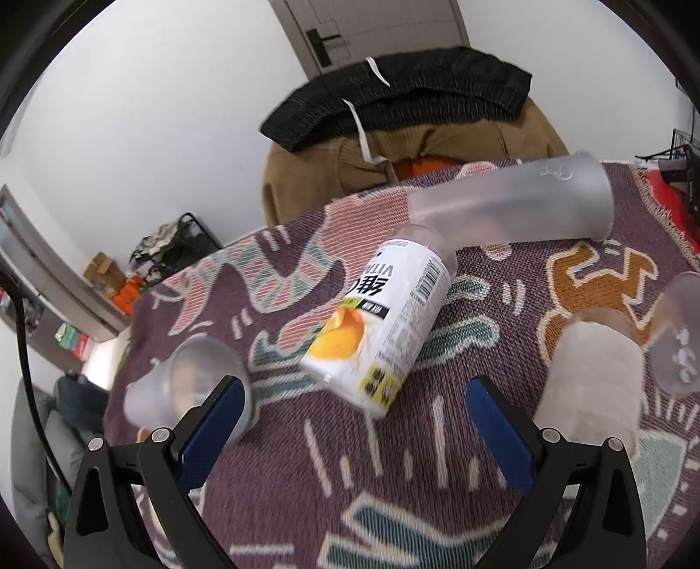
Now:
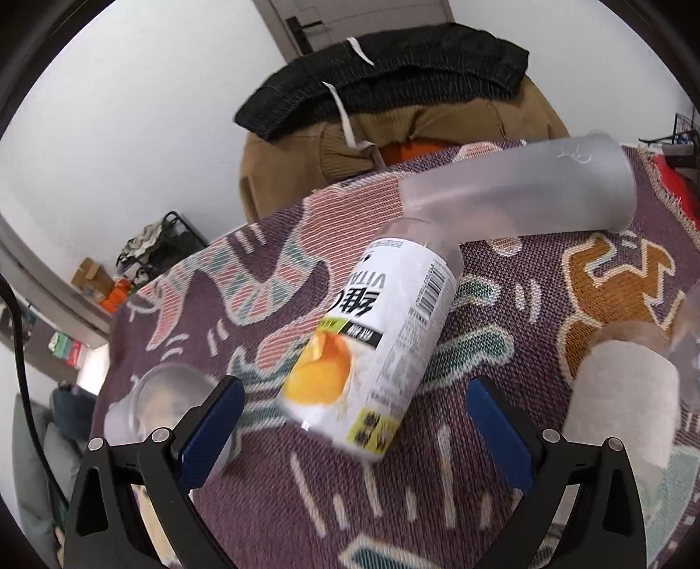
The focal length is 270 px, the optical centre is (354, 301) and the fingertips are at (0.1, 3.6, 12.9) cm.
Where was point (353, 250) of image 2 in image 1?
[366, 252]
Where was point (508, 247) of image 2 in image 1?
[499, 252]
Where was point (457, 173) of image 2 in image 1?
[458, 189]
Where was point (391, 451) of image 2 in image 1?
[393, 415]
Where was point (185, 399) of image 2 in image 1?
[209, 375]
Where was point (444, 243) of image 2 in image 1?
[444, 249]
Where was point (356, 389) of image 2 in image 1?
[367, 349]
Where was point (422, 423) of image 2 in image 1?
[420, 393]
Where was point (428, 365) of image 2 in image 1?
[426, 343]
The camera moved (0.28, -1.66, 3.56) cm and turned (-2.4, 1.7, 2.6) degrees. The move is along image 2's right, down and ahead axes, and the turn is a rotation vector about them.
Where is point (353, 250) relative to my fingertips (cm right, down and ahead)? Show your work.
Match in image 1: (366, 252)
Lens distortion: small
With the camera's turn undone = (366, 252) rotated by (2.4, -1.7, -2.6) degrees = (356, 240)
Parallax in y = 240 - 250 = -10 px
Pixels from centre = 240 - 301 = -61 px
Depth = (focal length * move down - pixels from centre * move ahead) / parallax = (270 * (-1.66) - (-61) * 3.56) / (-10) = (-448.2 - (-217.16)) / (-10) = -231.04 / (-10) = 23.1 cm
Right of the camera = (x - centre x) * depth / focal length = (353 - 354) * 23.1 / 270 = -0.1 cm
Down from the camera = (y - centre y) * depth / focal length = (250 - 301) * 23.1 / 270 = -4.4 cm
From the fingertips = (right, down, depth) - fingertips = (-0.1, -4.4, 23.1) - (0.1, 3.6, 12.9) = (-0.2, -8.0, 10.2) cm
Would closing now pinch that exact spot? no
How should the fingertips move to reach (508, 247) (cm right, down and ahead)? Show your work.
Match in image 1: (499, 252)
Lens distortion: large, but it mostly cancels out here
With the camera's turn undone = (499, 252) rotated by (2.4, -1.7, -2.6) degrees = (487, 235)
Parallax in x = 487 - 508 = -21 px
Pixels from centre = 487 - 354 = 133 px
Depth = (focal length * move right - pixels from centre * move ahead) / parallax = (270 * 0.28 - 133 * 3.56) / (-21) = (75.6 - 473.48) / (-21) = -397.88 / (-21) = 18.9 cm
Right of the camera ~ 12.4 cm
Down from the camera ~ -4.4 cm
From the fingertips = (right, down, depth) - fingertips = (12.4, -4.4, 18.9) - (0.1, 3.6, 12.9) = (12.3, -8.0, 6.0) cm
Would closing now pinch that exact spot? no
